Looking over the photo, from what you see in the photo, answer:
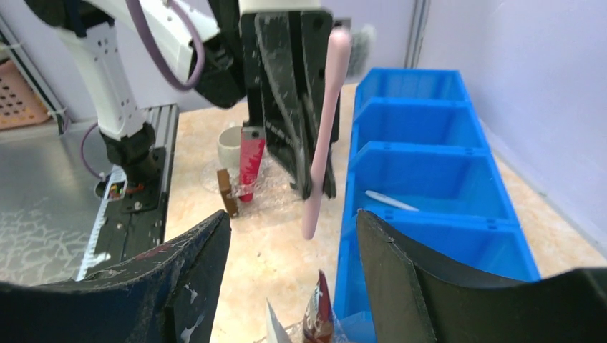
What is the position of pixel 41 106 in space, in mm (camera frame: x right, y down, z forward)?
(-701, -180, 817)

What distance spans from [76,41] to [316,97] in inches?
16.68

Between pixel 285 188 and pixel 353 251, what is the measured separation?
0.20 meters

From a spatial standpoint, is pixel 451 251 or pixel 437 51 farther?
pixel 437 51

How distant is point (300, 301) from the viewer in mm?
465

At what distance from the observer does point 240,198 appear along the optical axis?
0.58 m

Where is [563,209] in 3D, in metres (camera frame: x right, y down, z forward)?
(0.483, 0.067, 0.568)

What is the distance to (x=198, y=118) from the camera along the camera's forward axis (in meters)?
0.84

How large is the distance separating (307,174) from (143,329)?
0.423 ft

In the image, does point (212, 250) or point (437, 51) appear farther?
point (437, 51)

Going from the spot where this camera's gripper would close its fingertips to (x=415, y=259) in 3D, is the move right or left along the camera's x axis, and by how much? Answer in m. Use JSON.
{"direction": "right", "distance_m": 0.035}

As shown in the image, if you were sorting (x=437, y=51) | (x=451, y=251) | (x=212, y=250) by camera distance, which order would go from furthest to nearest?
1. (x=437, y=51)
2. (x=451, y=251)
3. (x=212, y=250)

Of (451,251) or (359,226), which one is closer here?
(359,226)

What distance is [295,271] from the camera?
500 millimetres

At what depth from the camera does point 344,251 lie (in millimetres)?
458

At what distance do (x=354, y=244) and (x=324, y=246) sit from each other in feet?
0.24

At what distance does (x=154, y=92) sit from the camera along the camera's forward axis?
0.87m

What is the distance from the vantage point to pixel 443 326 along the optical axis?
0.208ft

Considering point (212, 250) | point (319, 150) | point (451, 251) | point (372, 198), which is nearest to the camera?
point (212, 250)

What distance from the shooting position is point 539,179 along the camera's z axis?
2.028 ft

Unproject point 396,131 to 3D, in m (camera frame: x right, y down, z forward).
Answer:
(0.203, -0.092, 0.680)

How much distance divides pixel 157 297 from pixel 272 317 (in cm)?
24.3

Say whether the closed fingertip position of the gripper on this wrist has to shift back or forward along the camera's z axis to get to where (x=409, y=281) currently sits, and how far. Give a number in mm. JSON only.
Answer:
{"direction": "back", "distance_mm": 68}

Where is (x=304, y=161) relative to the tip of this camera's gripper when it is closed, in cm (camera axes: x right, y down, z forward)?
(0.4, -2.8, 3.9)

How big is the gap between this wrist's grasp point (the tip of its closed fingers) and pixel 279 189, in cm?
47.1

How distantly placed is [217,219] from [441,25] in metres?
0.91

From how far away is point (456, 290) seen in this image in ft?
0.19
